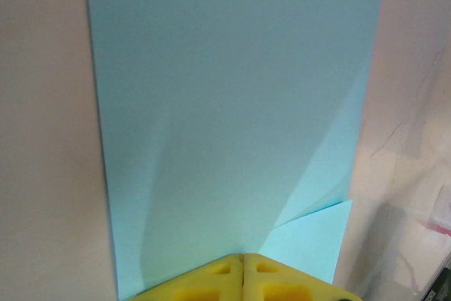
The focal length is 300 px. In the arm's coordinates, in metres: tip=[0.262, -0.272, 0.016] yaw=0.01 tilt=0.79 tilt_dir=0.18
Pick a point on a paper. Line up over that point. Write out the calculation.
Paper: pixel (230, 74)
Where the gripper would land: (239, 266)
Offset right in the picture ≈ -0.003 m
Offset up in the picture ≈ 0.059 m
Picture right, in the arm's axes = (cos(yaw), sin(yaw)) = (cos(0.01), sin(0.01)) = (1.000, 0.010)
Picture up, in the arm's axes = (-sin(yaw), cos(yaw)) = (-0.010, 1.000)
Move = offset right · picture right + offset up · picture up = -0.003 · (1.000, 0.010) + 0.059 · (-0.010, 1.000) = (-0.004, 0.059) m
Goal = tip + move = (0.262, -0.272) + (-0.004, 0.059) = (0.258, -0.213) m
Distance to move = √((-0.004)² + 0.059²) = 0.059 m
Lined up before moving (within 0.02 m)? 0.059 ≥ 0.02, so no
